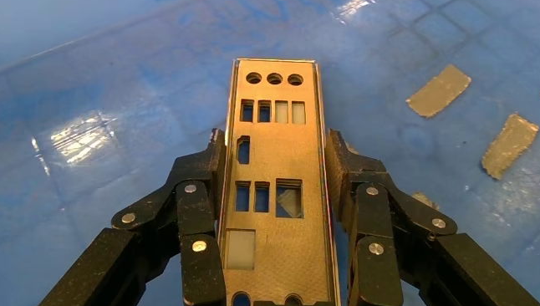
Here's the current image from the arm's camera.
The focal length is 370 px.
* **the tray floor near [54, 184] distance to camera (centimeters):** 16
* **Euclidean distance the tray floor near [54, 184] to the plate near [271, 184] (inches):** 4
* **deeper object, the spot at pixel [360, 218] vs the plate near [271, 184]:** plate near [271, 184]
